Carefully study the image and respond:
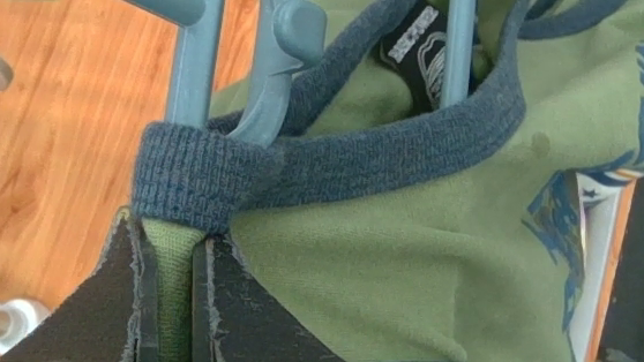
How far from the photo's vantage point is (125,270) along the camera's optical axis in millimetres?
107

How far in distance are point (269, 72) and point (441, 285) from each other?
7.5 cm

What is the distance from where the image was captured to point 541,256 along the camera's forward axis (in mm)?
233

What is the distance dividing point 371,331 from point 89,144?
0.627 meters

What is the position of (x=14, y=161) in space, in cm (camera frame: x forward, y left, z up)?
(77.2, 33.4, 2.0)

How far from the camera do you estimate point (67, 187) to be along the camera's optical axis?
0.744 meters

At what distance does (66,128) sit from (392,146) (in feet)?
2.164

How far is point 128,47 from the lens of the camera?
769 millimetres

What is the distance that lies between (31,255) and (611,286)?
1.707 ft

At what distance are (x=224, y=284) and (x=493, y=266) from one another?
0.112 metres

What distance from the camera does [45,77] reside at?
792 millimetres

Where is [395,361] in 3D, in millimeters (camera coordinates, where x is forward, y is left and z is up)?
(186, -16, -42)

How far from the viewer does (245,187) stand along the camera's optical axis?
0.131m

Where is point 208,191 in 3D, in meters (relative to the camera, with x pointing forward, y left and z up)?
(0.125, 0.019, -0.002)

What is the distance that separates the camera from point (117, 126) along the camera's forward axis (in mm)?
746

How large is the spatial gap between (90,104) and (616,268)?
505 mm

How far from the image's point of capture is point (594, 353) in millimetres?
581

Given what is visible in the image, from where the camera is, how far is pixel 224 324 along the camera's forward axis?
0.303 ft
